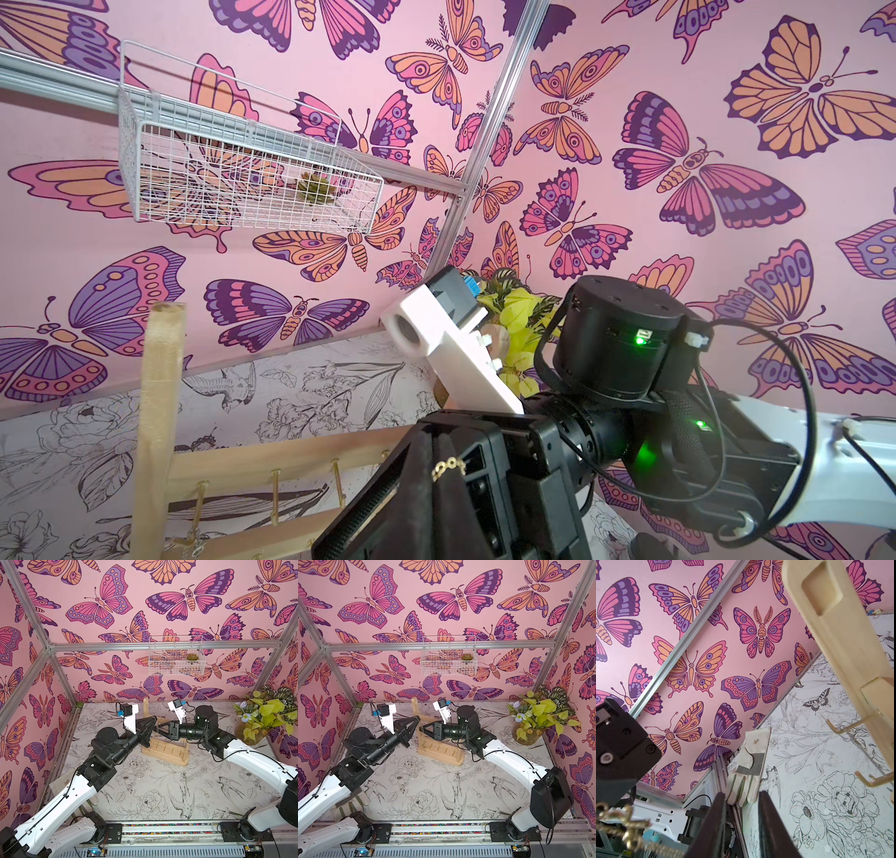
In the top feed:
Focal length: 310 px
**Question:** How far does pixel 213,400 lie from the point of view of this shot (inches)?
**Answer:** 20 inches

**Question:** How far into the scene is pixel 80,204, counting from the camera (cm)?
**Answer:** 39 centimeters

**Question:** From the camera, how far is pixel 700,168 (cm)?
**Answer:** 55 centimeters

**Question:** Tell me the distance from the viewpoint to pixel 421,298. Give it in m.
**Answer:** 0.16 meters

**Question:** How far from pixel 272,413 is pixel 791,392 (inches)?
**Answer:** 33 inches

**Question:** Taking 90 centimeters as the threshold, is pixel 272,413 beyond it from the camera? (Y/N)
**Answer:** N

